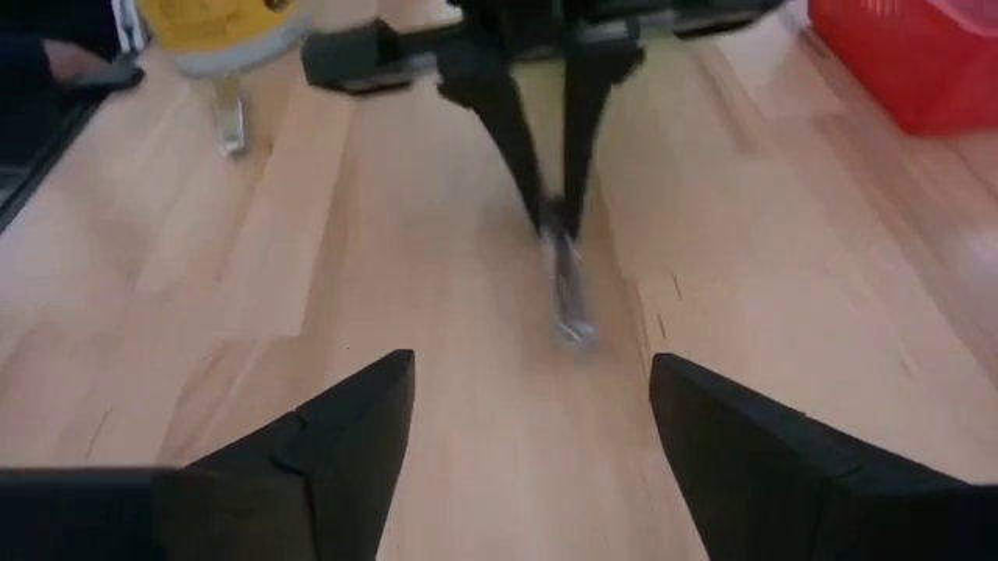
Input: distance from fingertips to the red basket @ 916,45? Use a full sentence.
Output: The straight-line distance between the gripper tips and the red basket @ 916,45 is 25.2 cm.
